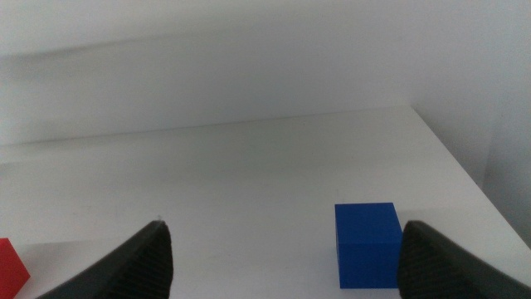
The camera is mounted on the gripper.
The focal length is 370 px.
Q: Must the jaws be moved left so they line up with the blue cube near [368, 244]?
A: no
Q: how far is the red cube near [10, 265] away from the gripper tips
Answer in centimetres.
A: 33.7 cm
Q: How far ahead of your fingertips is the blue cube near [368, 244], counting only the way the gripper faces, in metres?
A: 0.145 m
